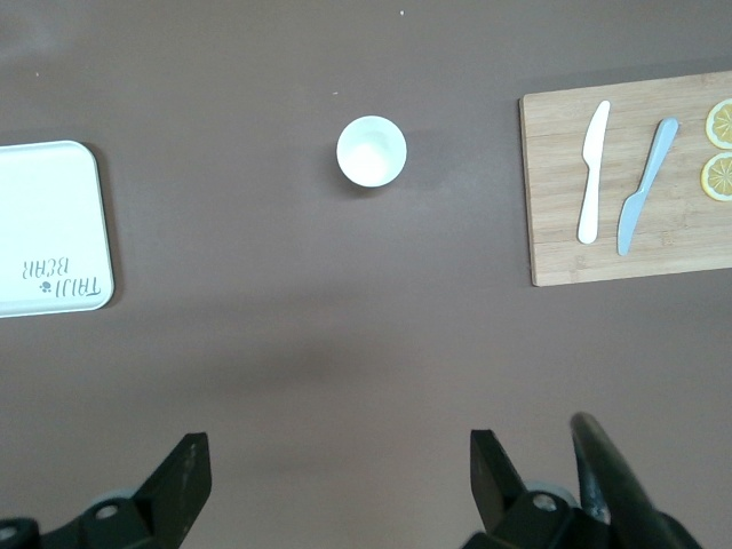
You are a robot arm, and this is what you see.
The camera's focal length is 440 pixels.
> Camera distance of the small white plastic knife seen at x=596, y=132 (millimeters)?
Around 537 millimeters.
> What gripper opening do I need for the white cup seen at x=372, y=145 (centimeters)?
I'd say 7.8 centimeters.
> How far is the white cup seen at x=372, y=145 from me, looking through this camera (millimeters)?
I'd say 525 millimeters.
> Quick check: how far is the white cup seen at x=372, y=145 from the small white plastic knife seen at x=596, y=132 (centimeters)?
Approximately 27.5 centimeters.
